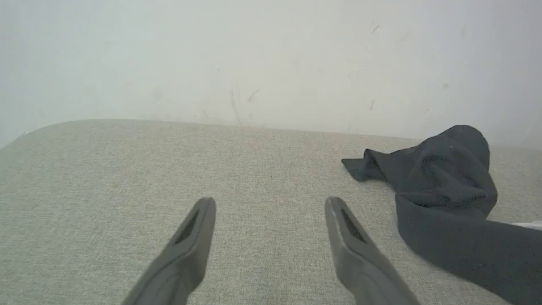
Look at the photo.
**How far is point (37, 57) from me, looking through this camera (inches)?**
20.8 inches

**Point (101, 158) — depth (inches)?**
12.4 inches

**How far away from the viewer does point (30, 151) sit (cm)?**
33.8 centimeters

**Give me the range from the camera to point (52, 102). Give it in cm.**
57.8 centimeters

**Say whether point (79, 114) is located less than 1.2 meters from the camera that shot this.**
yes

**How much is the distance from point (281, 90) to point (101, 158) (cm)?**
32.7 centimeters

